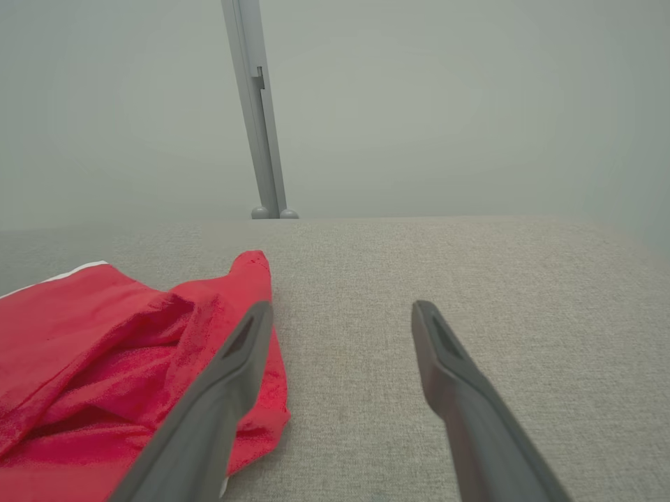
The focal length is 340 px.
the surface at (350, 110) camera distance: 638 mm
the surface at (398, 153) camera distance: 674 mm
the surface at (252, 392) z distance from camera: 81 mm
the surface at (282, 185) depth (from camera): 729 mm
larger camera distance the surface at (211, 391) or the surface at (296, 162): the surface at (296, 162)
